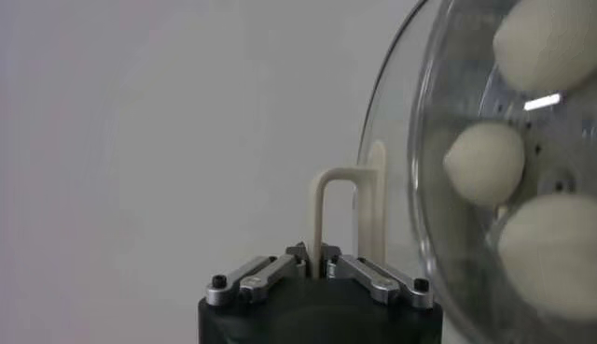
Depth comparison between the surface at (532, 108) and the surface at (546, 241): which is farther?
The surface at (532, 108), it's more distant.
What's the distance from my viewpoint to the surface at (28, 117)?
20.0 inches.
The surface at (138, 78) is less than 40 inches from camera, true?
yes
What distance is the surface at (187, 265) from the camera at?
The depth is 19.8 inches.
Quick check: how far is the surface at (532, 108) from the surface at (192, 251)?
~19.0 inches
